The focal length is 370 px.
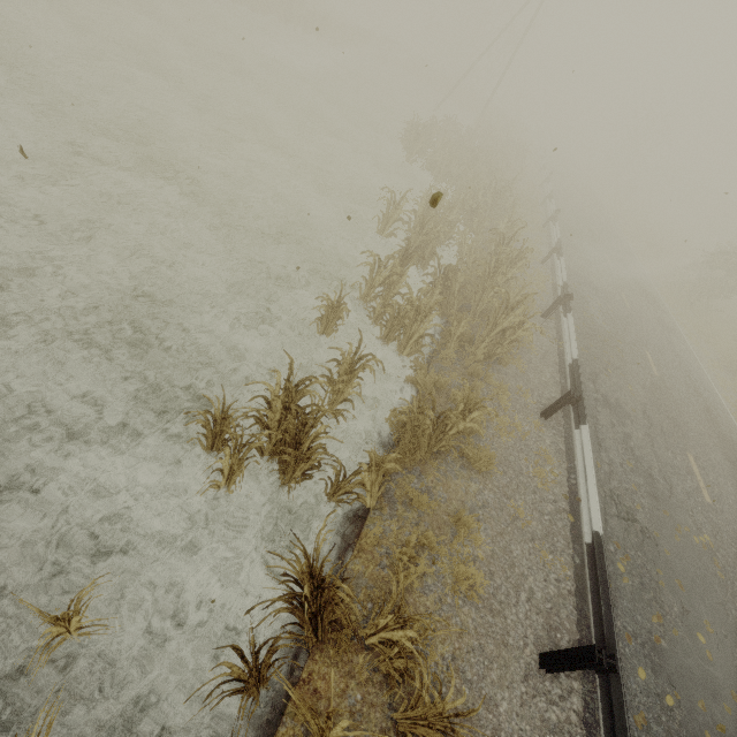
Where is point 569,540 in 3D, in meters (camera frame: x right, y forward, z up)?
(3.55, 6.50, -3.04)

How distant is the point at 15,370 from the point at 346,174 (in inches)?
531

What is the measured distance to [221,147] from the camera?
1210 cm

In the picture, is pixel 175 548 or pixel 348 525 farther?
pixel 348 525

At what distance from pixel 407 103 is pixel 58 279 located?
3257 centimetres

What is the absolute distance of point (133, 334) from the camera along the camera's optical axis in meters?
6.20

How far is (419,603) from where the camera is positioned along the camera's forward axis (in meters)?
4.82

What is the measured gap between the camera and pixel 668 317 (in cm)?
1833

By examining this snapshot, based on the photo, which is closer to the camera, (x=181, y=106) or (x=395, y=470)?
(x=395, y=470)

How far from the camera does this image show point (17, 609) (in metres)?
3.63

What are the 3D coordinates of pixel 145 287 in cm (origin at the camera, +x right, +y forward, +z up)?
(-422, 697, 154)

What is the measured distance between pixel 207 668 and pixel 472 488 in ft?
14.7

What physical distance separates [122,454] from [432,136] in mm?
23261

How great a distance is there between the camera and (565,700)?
15.6ft

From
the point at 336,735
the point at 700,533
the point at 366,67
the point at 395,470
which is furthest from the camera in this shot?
the point at 366,67

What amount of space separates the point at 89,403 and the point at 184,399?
1210mm

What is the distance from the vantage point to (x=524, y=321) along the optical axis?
329 inches

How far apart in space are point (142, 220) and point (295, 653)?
870cm

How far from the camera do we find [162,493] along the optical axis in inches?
190

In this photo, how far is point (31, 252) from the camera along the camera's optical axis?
6398 mm

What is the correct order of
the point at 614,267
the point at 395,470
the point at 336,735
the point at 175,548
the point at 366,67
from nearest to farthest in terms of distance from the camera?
1. the point at 336,735
2. the point at 175,548
3. the point at 395,470
4. the point at 614,267
5. the point at 366,67

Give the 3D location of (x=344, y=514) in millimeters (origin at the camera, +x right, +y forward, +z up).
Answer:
(-357, 5578, -2205)

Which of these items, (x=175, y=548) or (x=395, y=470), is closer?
(x=175, y=548)
